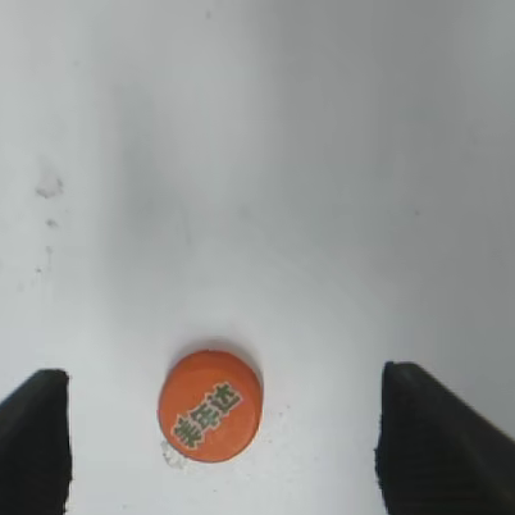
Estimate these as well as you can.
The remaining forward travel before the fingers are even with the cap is 42 mm.
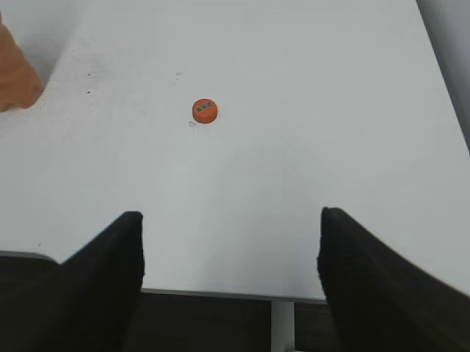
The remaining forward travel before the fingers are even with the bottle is 302 mm.
